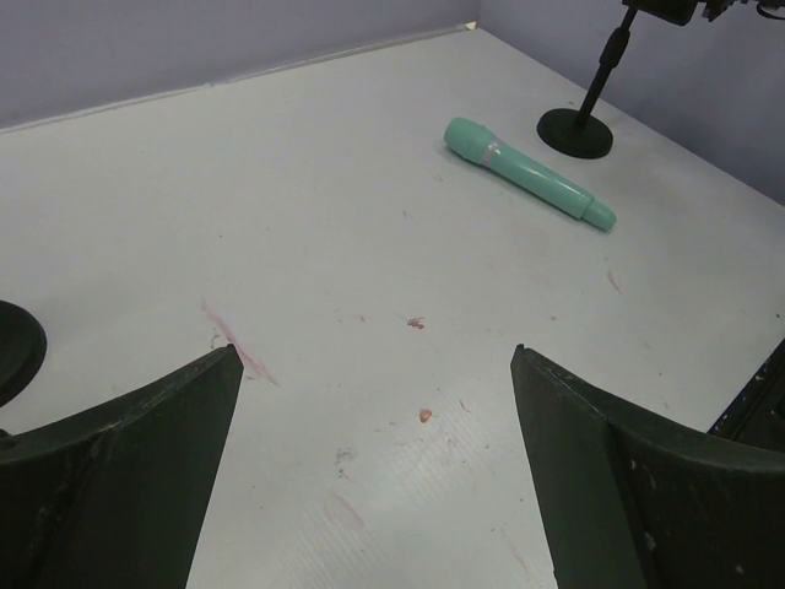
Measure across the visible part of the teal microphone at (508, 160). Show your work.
Real size ≈ 23.2 cm
Edge pixels: (448, 128), (615, 219)
Size in pixels = √((615 − 448)² + (219 − 128)²) = 190 px
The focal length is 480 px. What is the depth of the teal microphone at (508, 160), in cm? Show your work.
Depth = focal length × real size / size in pixels = 480 × 23.2 / 190 = 58.6 cm
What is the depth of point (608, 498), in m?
0.08
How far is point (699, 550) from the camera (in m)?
0.06
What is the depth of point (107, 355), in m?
0.39
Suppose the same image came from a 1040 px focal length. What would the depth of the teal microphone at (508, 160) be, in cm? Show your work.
Depth = focal length × real size / size in pixels = 1040 × 23.2 / 190 = 127.0 cm
